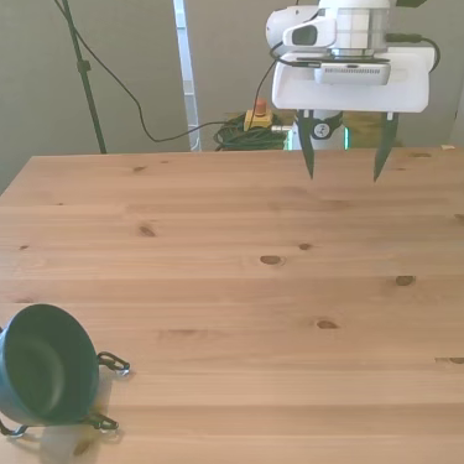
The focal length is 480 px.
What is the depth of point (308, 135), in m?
0.658
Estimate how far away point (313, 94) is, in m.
0.630
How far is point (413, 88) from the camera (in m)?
0.606
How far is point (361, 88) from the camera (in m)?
0.617
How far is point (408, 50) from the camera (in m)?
0.603
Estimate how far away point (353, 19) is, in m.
0.566
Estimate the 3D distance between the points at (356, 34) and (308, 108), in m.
0.117
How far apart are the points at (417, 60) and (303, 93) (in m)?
0.145
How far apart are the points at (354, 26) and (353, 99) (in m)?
0.095
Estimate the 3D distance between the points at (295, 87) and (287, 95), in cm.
1.5
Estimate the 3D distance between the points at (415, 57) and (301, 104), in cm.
15.1
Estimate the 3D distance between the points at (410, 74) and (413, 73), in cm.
0.5
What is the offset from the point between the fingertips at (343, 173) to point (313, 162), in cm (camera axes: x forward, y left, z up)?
-0.9, 4.3, 1.5
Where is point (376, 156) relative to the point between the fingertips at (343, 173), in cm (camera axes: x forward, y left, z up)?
-2.8, -4.0, 2.3
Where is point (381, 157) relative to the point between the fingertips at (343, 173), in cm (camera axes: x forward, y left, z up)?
-2.8, -4.6, 2.1
